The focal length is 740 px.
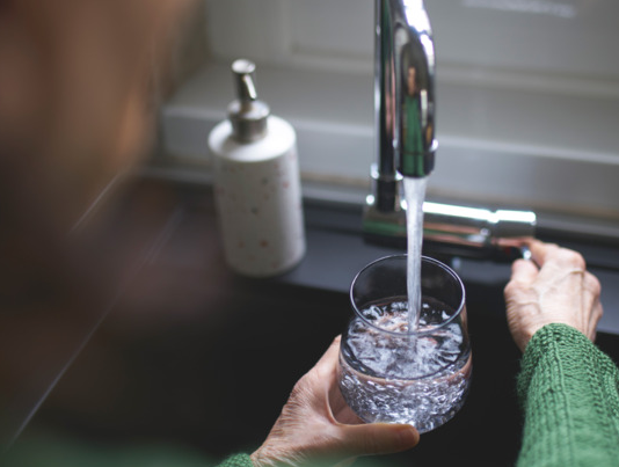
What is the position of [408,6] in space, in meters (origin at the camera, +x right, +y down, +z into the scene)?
(0.07, -0.17, 0.54)

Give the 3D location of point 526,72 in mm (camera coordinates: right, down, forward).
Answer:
(309, -229, 1035)

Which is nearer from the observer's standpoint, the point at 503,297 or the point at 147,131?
the point at 503,297

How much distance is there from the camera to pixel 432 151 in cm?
54

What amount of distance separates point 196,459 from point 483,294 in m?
0.39

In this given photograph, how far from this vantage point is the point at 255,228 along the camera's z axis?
0.86 meters

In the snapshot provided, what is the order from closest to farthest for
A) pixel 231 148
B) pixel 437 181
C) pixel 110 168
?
pixel 110 168
pixel 231 148
pixel 437 181

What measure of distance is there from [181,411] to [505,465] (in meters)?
0.38

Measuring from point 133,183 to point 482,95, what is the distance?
0.51m

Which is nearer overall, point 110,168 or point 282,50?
point 110,168

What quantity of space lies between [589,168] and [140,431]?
0.64 m

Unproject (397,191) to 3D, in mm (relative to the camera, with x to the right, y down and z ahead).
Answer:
(100, -48, 839)

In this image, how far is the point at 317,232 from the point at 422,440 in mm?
302

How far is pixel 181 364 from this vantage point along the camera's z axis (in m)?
0.91

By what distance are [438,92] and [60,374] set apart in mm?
640

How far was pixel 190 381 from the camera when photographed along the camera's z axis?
907 millimetres

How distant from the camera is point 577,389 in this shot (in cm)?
60

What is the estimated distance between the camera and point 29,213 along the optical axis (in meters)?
0.39

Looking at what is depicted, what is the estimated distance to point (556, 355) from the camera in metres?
0.65

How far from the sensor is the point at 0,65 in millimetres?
346

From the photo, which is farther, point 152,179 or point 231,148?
point 152,179

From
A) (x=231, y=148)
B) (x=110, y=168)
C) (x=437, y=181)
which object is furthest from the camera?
(x=437, y=181)

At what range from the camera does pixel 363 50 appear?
42.7 inches
